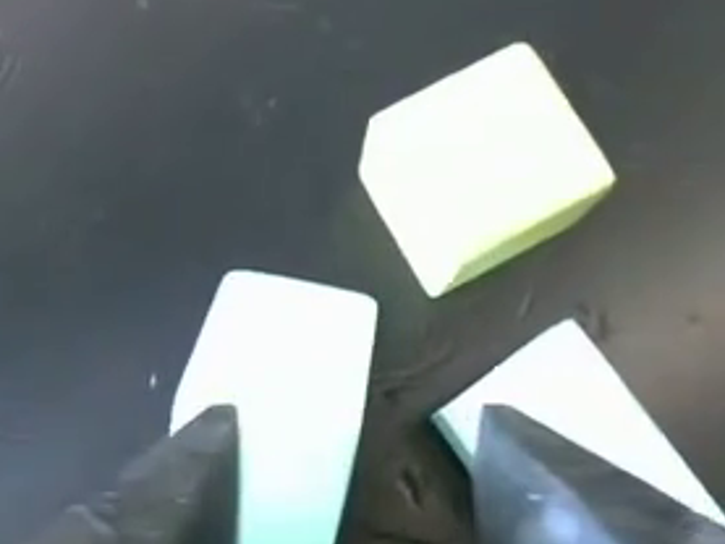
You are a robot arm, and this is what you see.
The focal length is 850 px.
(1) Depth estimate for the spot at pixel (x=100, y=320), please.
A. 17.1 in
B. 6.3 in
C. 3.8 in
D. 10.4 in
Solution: B.
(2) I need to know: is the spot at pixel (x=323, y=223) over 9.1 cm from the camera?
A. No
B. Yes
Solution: B.
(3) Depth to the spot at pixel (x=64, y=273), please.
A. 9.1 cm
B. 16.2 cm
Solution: B.
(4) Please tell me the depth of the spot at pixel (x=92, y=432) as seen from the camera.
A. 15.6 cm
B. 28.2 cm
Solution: A.
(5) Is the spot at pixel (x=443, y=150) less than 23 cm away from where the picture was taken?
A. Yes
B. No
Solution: A.
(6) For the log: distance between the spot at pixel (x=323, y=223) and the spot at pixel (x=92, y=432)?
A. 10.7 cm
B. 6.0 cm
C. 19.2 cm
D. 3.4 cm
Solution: B.
